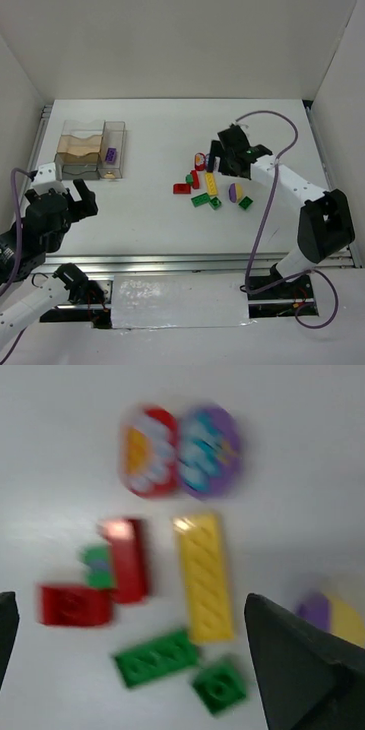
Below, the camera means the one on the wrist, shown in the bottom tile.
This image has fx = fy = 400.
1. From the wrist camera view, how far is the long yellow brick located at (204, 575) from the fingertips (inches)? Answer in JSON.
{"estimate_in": 6.5}
